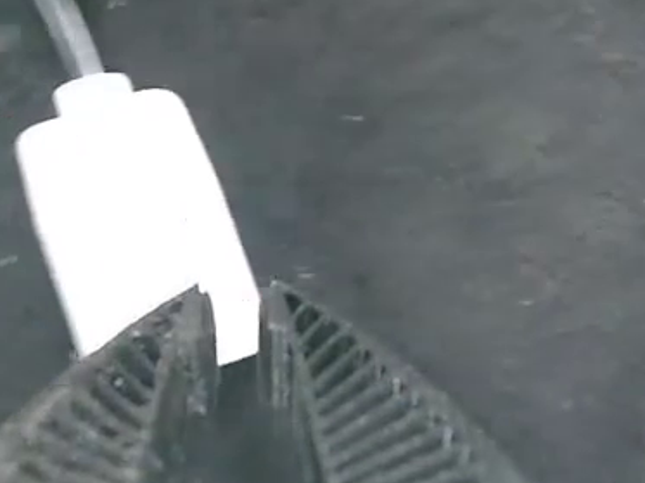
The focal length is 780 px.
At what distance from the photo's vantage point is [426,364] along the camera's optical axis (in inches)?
5.99

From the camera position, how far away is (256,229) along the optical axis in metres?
0.151

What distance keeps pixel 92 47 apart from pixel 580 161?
0.324 feet

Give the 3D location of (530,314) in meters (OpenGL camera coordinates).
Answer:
(0.040, -0.014, -0.155)

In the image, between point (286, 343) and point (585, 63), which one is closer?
point (286, 343)

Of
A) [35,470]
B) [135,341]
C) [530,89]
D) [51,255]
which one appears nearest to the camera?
[35,470]

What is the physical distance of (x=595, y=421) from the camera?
15.4 centimetres

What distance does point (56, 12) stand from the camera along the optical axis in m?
0.150

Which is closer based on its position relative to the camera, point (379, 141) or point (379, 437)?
point (379, 437)

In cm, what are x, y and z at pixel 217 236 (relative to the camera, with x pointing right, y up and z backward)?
(-1.8, 0.1, -13.5)

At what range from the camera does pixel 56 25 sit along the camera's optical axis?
150 mm

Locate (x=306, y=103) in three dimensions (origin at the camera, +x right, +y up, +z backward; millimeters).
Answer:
(-3, 27, -154)

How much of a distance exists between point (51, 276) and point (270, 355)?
0.174 ft

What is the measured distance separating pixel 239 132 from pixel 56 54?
0.127ft

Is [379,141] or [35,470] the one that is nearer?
[35,470]

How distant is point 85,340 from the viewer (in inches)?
5.12

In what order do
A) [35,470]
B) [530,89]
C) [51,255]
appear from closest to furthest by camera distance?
[35,470] → [51,255] → [530,89]

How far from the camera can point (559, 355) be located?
15.5 cm

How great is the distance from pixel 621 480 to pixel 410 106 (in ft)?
0.268

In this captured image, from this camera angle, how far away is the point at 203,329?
11.8 cm

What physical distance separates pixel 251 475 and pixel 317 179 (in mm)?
57

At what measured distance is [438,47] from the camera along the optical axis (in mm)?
157

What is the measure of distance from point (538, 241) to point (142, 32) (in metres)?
0.088
